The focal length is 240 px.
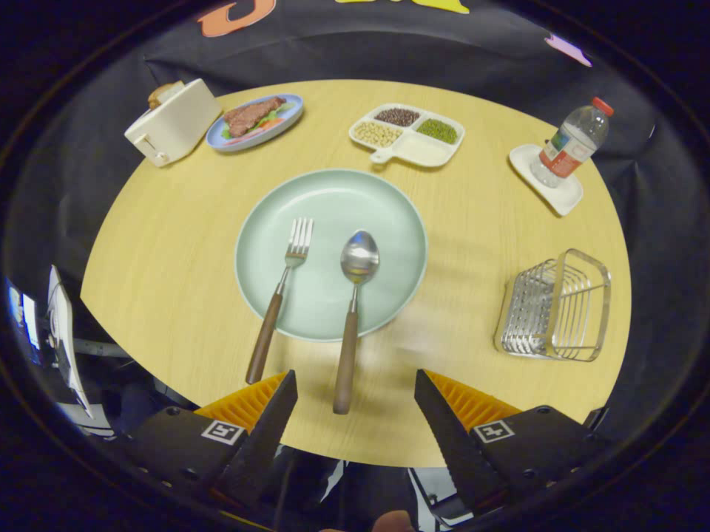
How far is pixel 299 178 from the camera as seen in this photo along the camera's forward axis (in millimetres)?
262

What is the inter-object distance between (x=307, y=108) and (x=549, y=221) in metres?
0.49

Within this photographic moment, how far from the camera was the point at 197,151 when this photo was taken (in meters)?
0.36

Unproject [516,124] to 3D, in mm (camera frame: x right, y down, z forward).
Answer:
(356, -369, 339)

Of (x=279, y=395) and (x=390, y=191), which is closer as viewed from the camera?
(x=279, y=395)

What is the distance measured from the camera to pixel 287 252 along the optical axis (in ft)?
0.83

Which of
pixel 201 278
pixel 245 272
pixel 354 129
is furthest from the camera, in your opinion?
pixel 354 129

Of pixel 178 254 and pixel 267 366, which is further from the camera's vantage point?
pixel 178 254

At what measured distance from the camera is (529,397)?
17.4 cm

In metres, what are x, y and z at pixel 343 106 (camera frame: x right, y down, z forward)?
(-0.026, -0.359, 0.364)

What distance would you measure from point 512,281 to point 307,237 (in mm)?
231

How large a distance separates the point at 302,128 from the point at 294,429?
501 mm

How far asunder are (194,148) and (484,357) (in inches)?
25.47

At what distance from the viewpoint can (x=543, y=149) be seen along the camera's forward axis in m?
0.23

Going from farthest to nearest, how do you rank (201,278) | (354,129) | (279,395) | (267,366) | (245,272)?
(354,129) → (201,278) → (245,272) → (267,366) → (279,395)

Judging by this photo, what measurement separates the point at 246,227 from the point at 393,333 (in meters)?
0.20

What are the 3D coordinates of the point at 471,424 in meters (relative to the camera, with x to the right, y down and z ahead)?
(0.050, 0.079, 0.070)

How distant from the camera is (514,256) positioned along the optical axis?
0.24 m

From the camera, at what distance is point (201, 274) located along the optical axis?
26.2 centimetres

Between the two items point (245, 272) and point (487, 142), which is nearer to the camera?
point (245, 272)

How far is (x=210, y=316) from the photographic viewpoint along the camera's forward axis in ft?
0.79

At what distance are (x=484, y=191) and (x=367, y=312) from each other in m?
0.24

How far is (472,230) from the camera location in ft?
0.84
